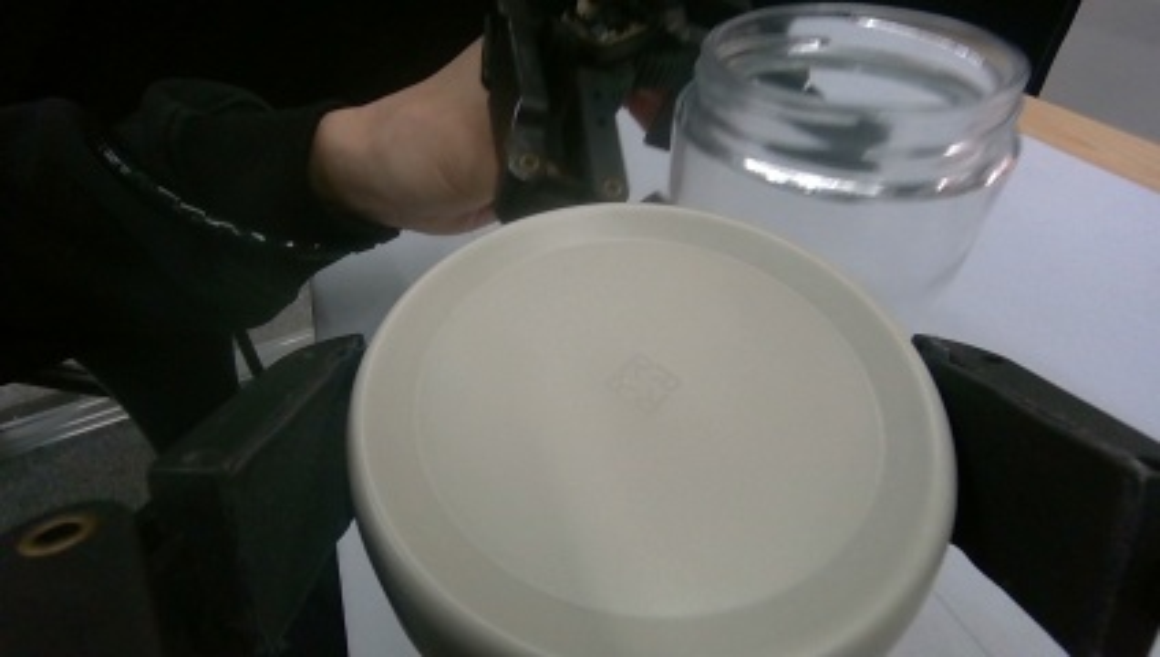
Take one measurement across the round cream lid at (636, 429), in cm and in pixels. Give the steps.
Physical span: about 7.4 cm
Edge pixels: (351, 429), (947, 429)
Apparent span = 947 - 351 = 596 px
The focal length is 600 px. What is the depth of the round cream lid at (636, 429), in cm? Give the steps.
Depth = focal length * physical span / apparent span = 600 * 7.4 / 596 = 7.4 cm
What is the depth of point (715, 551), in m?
0.065
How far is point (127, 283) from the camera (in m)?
0.259
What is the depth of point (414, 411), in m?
0.075
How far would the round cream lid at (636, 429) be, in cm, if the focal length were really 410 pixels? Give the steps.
Depth = focal length * physical span / apparent span = 410 * 7.4 / 596 = 5.1 cm
